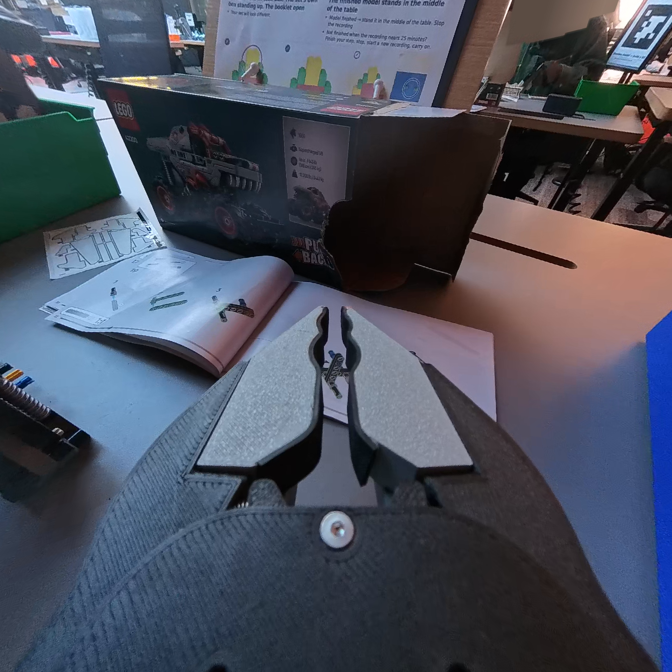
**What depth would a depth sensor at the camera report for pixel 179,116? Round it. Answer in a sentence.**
The range from the camera to pixel 179,116 is 24 cm.

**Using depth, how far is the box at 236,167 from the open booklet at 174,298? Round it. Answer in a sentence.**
The distance from the box at 236,167 to the open booklet at 174,298 is 13 cm.

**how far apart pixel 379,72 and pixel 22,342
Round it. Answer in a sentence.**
Between pixel 379,72 and pixel 22,342, the distance is 41 cm.

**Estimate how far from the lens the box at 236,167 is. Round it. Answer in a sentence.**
The distance from the camera to the box at 236,167 comes out to 25 cm.

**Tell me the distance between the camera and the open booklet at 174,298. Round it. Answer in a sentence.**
From the lens, the open booklet at 174,298 is about 24 cm away.

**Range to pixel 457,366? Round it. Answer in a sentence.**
The depth of pixel 457,366 is 22 cm.

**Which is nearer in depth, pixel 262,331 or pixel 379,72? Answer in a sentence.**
Out of pixel 262,331 and pixel 379,72, closest to the camera is pixel 262,331.

